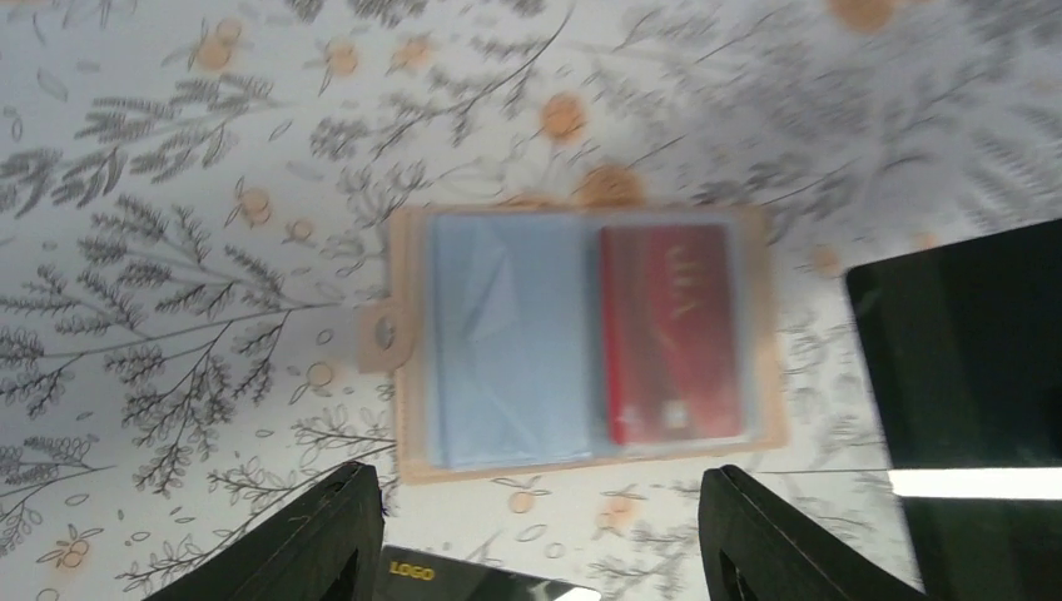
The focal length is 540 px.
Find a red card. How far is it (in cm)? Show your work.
Pixel: (665, 272)
Opposite edges: (663, 226), (676, 439)
Size in pixels = sqrt((676 - 663)**2 + (439 - 226)**2) = 213 px
Actual size ~ 8.8 cm
Distance from the camera = focal length * actual size / size in pixels = 540 * 8.8 / 213 = 22.3 cm
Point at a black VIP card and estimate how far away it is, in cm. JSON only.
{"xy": [422, 576], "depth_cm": 19.7}
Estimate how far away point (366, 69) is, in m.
0.218
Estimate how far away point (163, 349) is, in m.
0.191
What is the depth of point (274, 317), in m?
0.199
